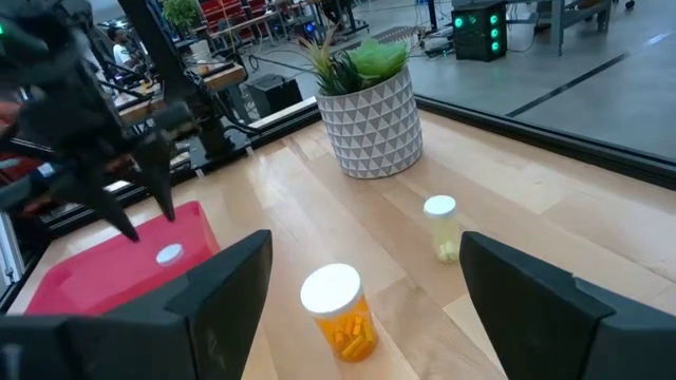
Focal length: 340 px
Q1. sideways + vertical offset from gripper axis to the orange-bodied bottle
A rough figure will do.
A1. Left: 0 inches, down: 4 inches.

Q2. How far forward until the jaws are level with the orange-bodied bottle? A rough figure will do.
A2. 4 inches.

